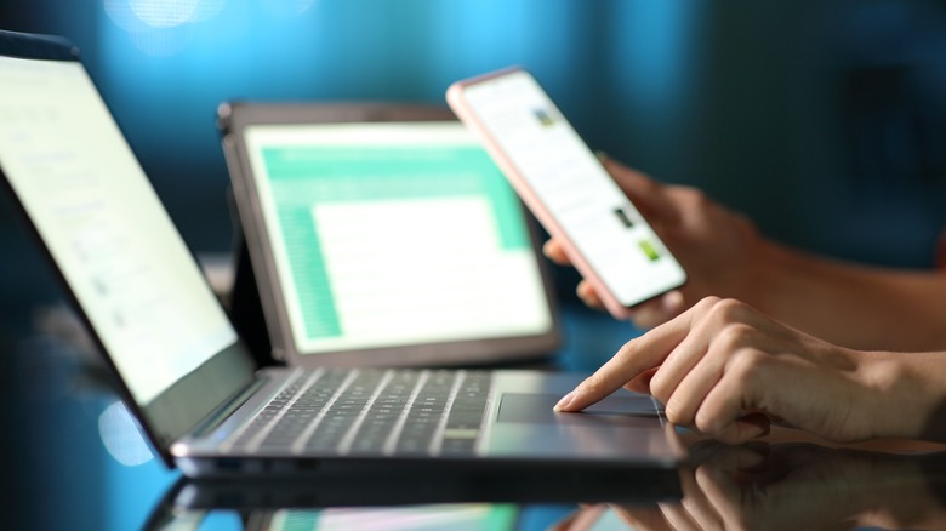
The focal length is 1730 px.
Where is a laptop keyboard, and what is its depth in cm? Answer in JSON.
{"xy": [372, 412], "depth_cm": 71.1}
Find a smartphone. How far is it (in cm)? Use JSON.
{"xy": [568, 187], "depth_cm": 92.1}
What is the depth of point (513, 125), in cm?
94.0
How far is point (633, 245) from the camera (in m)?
0.914
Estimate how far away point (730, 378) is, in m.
0.670
